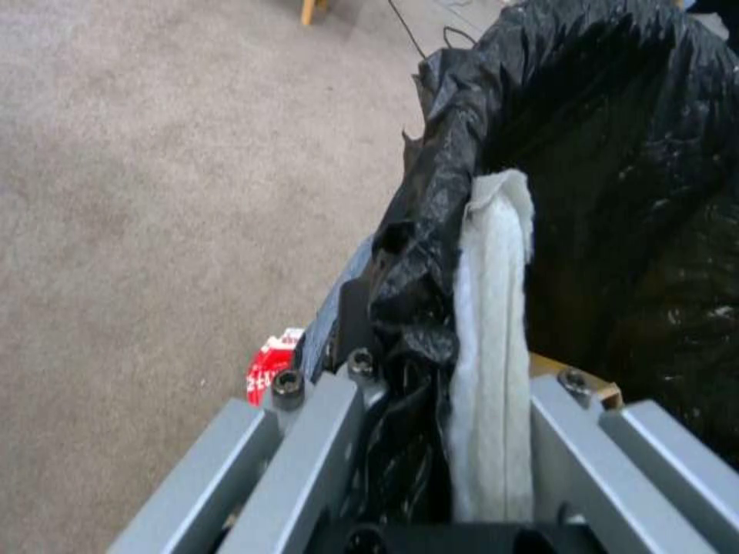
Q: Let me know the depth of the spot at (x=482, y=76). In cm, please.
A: 11.3 cm or so.
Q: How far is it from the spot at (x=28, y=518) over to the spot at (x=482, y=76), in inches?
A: About 20.2 in apart.
